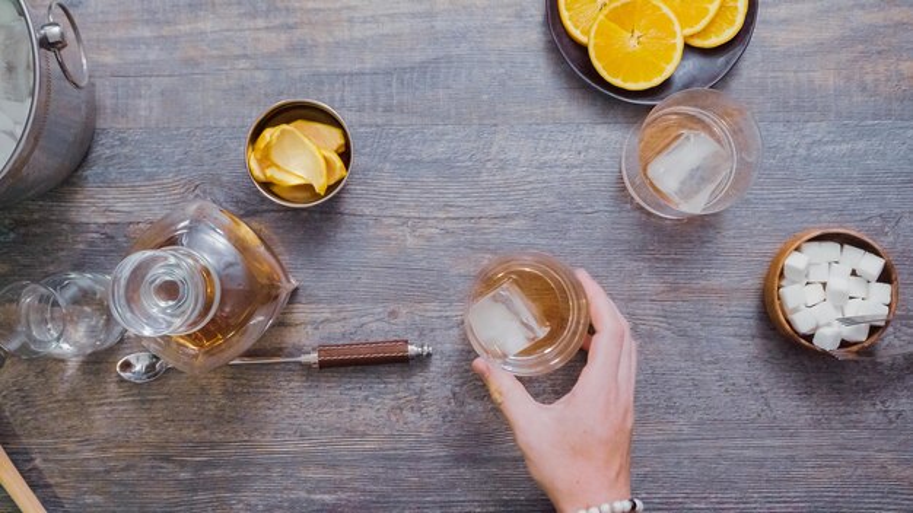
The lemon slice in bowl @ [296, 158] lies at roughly 846mm from the camera.
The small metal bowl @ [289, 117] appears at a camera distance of 862mm.
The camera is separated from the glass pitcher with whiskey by 764mm.
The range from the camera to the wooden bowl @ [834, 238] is 868mm.
